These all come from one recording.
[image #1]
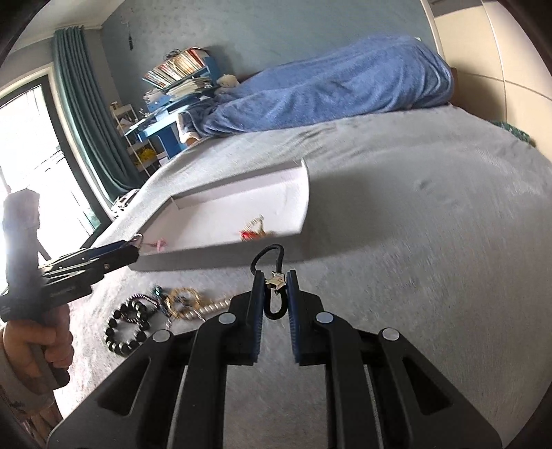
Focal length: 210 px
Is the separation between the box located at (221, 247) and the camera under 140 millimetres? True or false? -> false
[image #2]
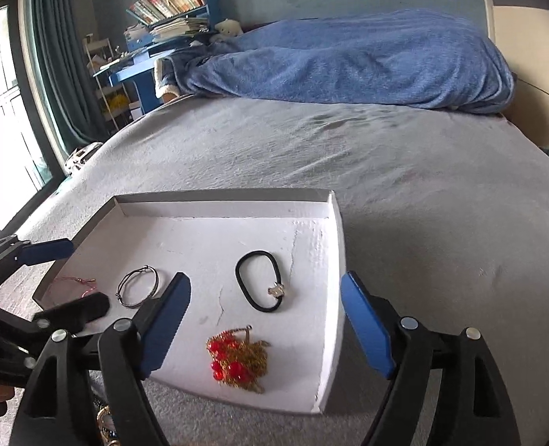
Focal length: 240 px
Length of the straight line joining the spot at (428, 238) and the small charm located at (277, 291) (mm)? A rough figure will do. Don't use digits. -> one hundred sixty-two millimetres
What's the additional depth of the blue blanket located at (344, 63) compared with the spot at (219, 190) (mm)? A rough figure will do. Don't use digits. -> three hundred seventy-eight millimetres
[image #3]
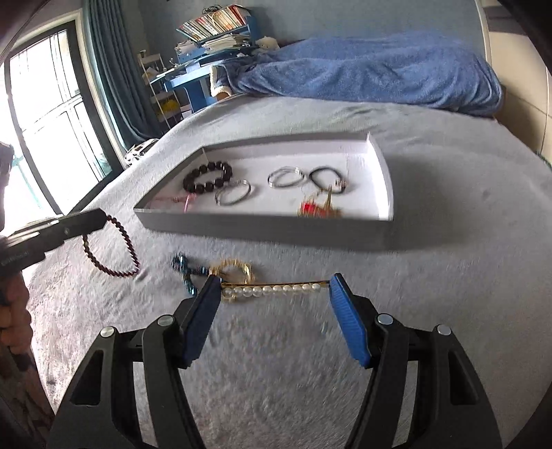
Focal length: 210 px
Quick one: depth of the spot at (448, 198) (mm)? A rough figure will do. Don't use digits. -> one hundred ninety-one millimetres
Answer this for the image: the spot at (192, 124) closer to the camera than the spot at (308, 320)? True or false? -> false
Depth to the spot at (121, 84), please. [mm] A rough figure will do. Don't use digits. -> one thousand one hundred ninety-five millimetres
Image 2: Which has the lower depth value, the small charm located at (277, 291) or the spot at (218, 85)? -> the small charm located at (277, 291)
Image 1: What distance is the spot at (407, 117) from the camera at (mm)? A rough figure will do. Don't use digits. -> five hundred thirty-five millimetres
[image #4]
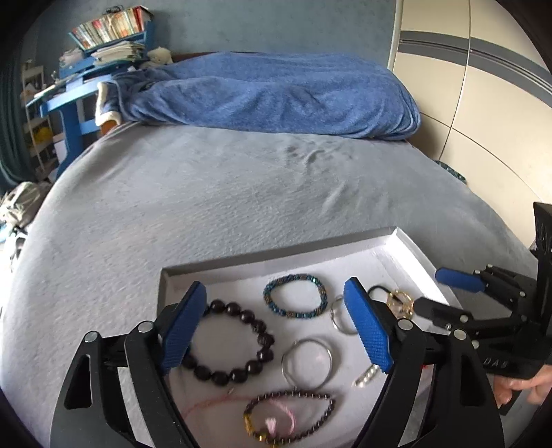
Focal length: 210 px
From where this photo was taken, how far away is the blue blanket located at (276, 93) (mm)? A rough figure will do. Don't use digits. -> six hundred sixty-four millimetres
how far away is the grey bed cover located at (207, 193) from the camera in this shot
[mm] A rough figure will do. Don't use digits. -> three hundred thirty-five millimetres
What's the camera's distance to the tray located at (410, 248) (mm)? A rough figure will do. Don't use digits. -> two hundred thirty-six millimetres
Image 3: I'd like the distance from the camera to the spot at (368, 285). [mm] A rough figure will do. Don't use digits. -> one hundred forty-three millimetres
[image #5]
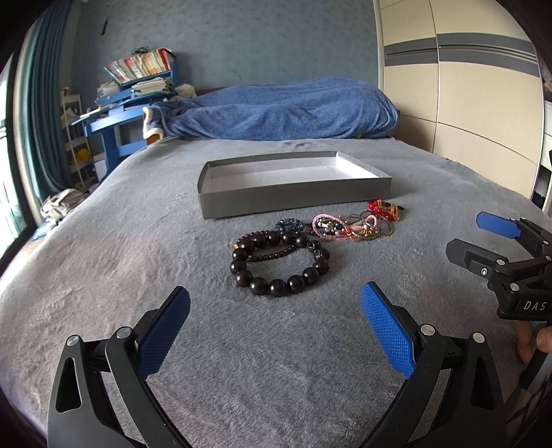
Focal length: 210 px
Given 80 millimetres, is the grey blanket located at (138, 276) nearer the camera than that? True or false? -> false
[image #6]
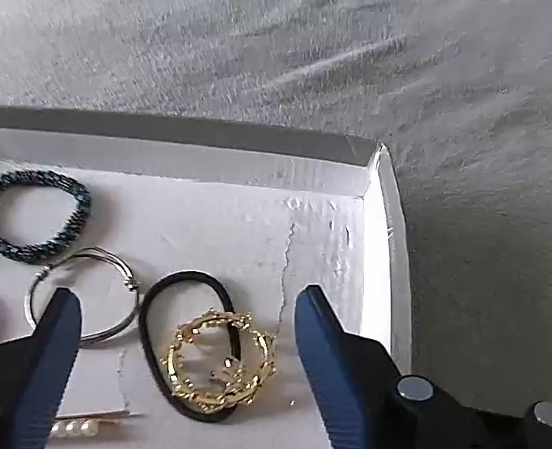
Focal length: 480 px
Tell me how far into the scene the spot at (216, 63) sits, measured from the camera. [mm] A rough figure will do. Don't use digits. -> three hundred five millimetres
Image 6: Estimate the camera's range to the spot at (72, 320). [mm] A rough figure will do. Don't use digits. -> one hundred six millimetres
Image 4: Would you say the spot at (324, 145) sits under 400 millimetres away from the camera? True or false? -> false
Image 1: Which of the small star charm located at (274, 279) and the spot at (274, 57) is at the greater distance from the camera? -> the spot at (274, 57)
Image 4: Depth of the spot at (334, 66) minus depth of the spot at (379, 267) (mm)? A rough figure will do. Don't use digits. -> five hundred twenty-four millimetres
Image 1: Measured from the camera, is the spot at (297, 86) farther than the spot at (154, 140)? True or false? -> false
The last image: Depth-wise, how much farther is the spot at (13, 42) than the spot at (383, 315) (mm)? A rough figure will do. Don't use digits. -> one hundred sixty-two millimetres
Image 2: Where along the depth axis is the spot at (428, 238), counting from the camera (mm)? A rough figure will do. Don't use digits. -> two hundred ten millimetres
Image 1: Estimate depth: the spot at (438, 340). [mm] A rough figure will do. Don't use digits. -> one hundred one millimetres
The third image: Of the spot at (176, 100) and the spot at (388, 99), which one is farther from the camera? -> the spot at (176, 100)
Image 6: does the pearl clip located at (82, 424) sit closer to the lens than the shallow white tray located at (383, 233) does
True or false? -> true
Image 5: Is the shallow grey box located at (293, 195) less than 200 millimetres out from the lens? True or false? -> false
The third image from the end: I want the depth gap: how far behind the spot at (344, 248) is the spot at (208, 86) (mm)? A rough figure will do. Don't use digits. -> three hundred ninety-eight millimetres
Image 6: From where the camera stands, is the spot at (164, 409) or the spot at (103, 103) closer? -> the spot at (164, 409)
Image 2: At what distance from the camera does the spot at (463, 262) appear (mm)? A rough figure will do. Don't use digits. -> one hundred seventy-eight millimetres
